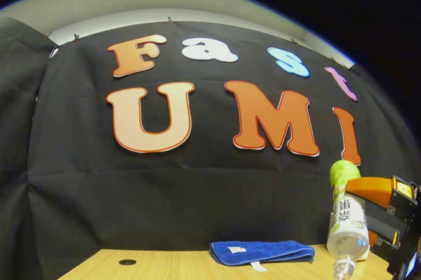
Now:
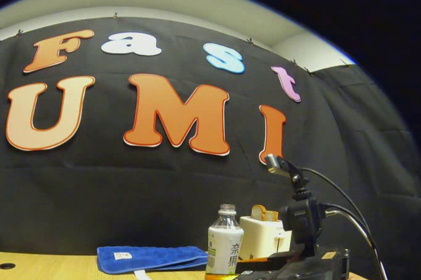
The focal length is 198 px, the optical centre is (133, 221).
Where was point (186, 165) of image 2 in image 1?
[286, 166]
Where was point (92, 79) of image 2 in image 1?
[191, 85]
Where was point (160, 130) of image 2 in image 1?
[263, 134]
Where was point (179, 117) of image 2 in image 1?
[276, 121]
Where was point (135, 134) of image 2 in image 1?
[243, 138]
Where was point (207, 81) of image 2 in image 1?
[288, 87]
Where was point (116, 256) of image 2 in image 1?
[231, 249]
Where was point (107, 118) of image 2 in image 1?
[212, 122]
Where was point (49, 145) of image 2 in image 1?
[164, 148]
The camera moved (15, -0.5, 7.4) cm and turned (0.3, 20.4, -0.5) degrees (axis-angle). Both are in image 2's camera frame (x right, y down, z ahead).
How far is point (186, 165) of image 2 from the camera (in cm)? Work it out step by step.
Match in image 1: (286, 166)
Lens distortion: too large to triangulate
Depth by eye ~ 57.1 cm
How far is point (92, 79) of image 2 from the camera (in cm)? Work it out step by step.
Match in image 1: (191, 85)
Lens distortion: too large to triangulate
Depth by eye ~ 49.5 cm
